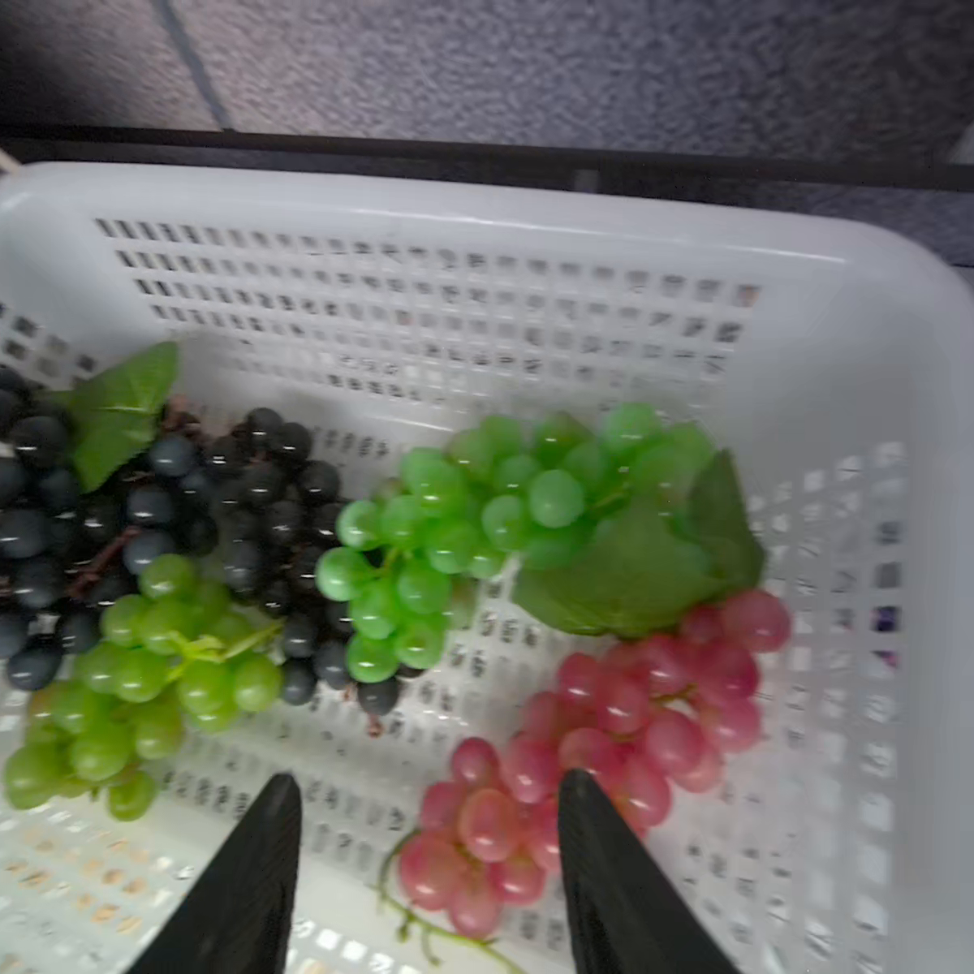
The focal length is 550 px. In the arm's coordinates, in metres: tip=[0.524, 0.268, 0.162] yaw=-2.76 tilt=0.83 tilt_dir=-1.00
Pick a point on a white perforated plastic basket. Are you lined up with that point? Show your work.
White perforated plastic basket: pixel (395, 309)
Going straight down, the gripper lands at: (482, 752)
Gap right in the picture ≈ -0.028 m
Gap up in the picture ≈ 0.155 m
Picture right, in the arm's axes = (cos(yaw), sin(yaw)) = (cos(-2.76), sin(-2.76)) = (-0.928, -0.372)
Picture up, in the arm's axes = (-sin(yaw), cos(yaw)) = (0.372, -0.928)
Move = gap right × picture right + gap up × picture up = -0.028 × (-0.928, -0.372) + 0.155 × (0.372, -0.928) = (0.084, -0.133) m
Target = tip + move = (0.524, 0.268) + (0.084, -0.133) = (0.608, 0.135) m
Distance to move = √(0.084² + (-0.133)²) = 0.157 m
Lined up (within 0.02 m)? 0.157 ≥ 0.02, so no
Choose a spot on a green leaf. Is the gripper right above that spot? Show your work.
Green leaf: pixel (639, 576)
Going straight down, the gripper lands at: (482, 752)
Gap right in the picture ≈ 0.054 m
Gap up in the picture ≈ 0.052 m
Picture right, in the arm's axes = (cos(yaw), sin(yaw)) = (cos(-2.76), sin(-2.76)) = (-0.928, -0.372)
Picture up, in the arm's axes = (-sin(yaw), cos(yaw)) = (0.372, -0.928)
Move = gap right × picture right + gap up × picture up = 0.054 × (-0.928, -0.372) + 0.052 × (0.372, -0.928) = (-0.031, -0.068) m
Target = tip + move = (0.524, 0.268) + (-0.031, -0.068) = (0.493, 0.200) m
Distance to move = √((-0.031)² + (-0.068)²) = 0.075 m
Lined up (within 0.02 m)? 0.075 ≥ 0.02, so no
